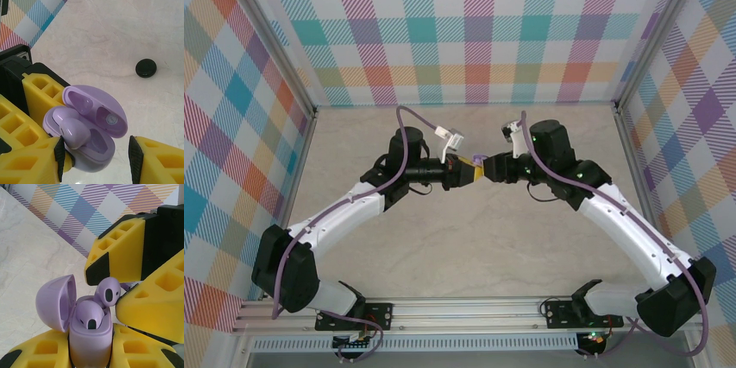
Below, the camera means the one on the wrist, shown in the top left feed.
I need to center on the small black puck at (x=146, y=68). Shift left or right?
right

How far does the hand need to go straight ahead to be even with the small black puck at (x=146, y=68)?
0.302 meters

